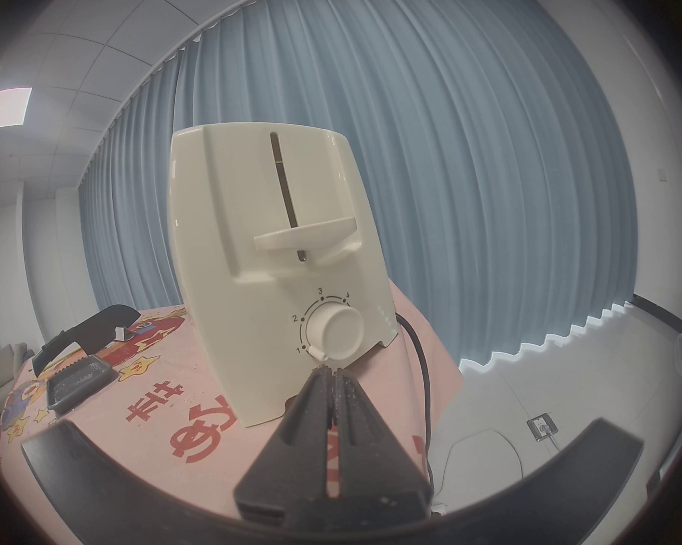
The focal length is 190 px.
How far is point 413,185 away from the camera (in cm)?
77.4

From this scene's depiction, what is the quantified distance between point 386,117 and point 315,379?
0.995 m

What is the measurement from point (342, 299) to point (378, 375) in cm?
5.4

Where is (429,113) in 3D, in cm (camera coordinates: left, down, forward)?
(-40.6, -71.0, 67.3)

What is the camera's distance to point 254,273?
0.267 ft

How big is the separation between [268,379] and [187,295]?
0.180ft

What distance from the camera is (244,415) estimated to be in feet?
0.266

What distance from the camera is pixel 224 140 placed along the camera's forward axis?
74mm

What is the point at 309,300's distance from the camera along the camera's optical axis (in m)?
0.095

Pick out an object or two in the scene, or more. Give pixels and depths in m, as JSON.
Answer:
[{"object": "toaster", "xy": [236, 298], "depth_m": 0.077}]

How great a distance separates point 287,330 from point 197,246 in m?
0.055

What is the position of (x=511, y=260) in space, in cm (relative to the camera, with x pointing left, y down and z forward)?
(-81.3, -5.5, 74.6)

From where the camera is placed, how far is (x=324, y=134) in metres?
0.111

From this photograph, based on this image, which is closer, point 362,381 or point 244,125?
point 244,125

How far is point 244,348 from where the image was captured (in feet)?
0.261

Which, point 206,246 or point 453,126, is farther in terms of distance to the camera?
point 453,126

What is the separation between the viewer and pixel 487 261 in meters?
0.780

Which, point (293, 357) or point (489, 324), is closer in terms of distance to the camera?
point (293, 357)
